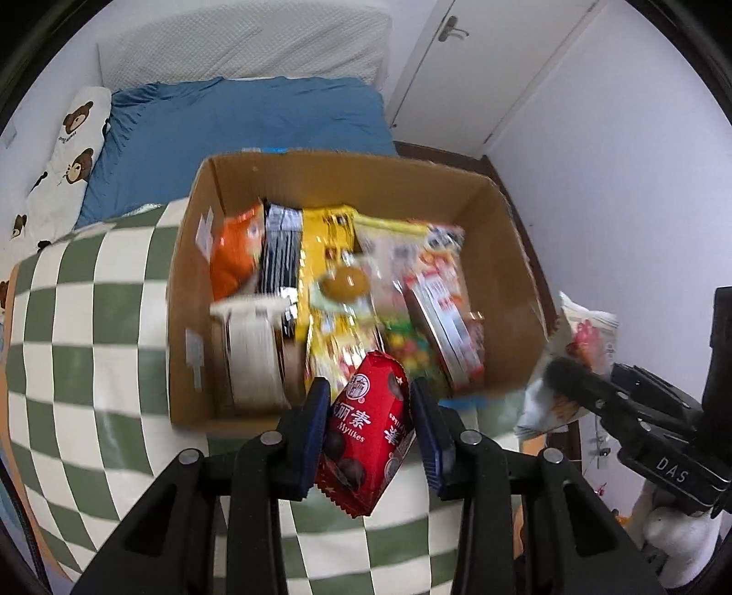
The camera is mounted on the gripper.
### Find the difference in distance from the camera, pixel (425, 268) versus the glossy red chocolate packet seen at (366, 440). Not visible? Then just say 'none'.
by 22.4 centimetres

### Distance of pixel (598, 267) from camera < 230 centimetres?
Yes.

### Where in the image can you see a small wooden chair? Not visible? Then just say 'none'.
none

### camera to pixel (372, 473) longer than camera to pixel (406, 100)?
No.

